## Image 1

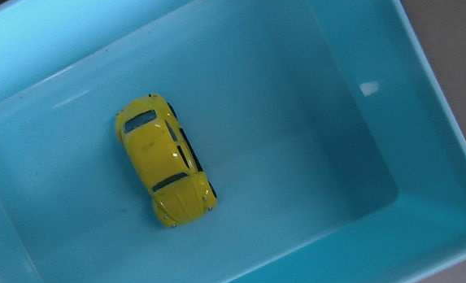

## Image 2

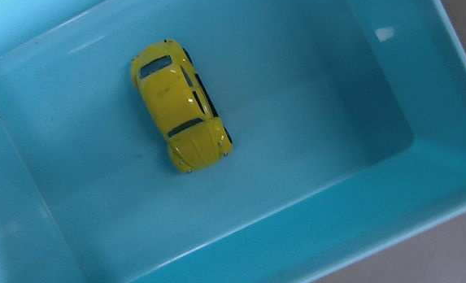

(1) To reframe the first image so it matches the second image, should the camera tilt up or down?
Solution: Down
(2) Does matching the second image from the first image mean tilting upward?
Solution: No
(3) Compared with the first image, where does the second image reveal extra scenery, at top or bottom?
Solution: Bottom
